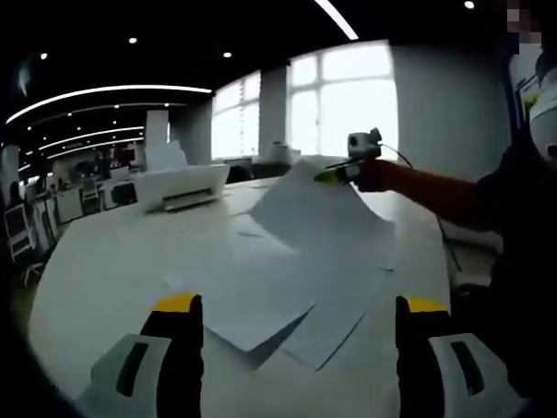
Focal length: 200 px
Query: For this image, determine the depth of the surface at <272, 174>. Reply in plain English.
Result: The surface at <272, 174> has a depth from the camera of 279.6 cm.
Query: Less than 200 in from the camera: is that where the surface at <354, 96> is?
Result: Yep
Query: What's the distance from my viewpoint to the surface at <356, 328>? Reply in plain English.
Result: The distance from the camera to the surface at <356, 328> is 17.8 cm.
